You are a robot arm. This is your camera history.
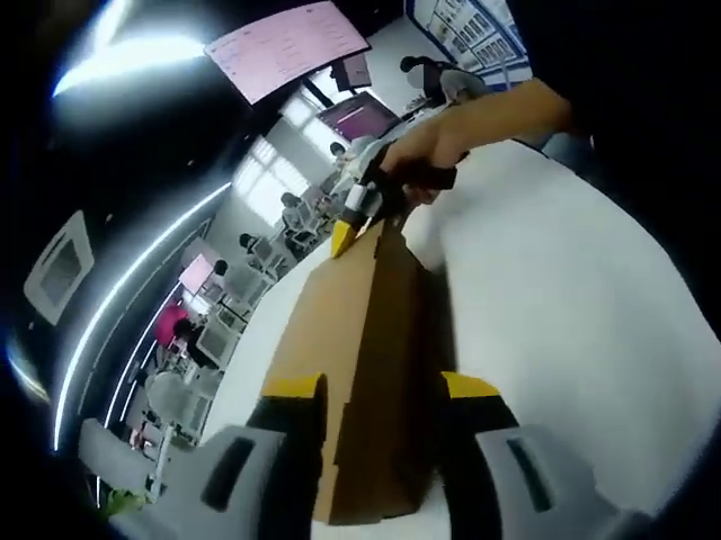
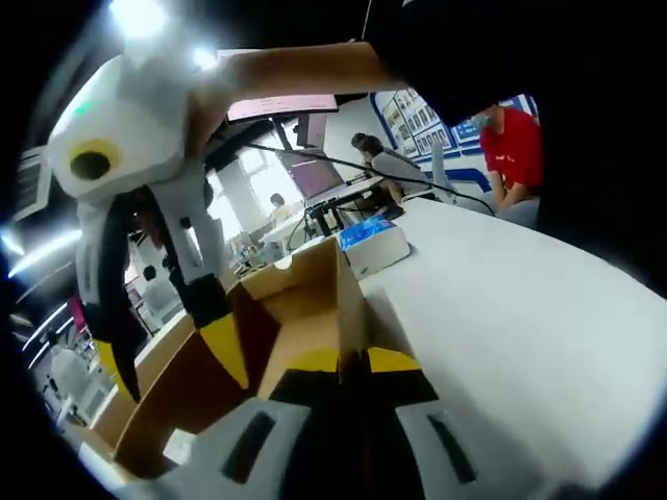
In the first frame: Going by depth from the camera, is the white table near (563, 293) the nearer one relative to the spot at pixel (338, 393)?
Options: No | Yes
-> No
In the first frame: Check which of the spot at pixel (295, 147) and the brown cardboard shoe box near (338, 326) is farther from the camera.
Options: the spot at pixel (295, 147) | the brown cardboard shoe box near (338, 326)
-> the spot at pixel (295, 147)
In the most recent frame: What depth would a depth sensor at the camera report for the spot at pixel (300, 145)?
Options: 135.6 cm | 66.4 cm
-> 135.6 cm
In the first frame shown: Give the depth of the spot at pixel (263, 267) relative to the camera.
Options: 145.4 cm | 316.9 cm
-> 316.9 cm
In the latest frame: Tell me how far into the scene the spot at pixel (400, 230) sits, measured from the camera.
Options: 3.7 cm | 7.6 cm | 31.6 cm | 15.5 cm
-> 31.6 cm
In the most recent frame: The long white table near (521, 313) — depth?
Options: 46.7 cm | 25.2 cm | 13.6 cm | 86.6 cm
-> 13.6 cm
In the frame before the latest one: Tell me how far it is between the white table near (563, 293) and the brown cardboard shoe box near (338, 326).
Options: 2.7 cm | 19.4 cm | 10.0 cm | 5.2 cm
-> 19.4 cm
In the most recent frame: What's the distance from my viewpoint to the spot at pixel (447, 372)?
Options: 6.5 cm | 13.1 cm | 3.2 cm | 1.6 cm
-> 13.1 cm
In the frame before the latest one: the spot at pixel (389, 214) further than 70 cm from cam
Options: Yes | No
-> No
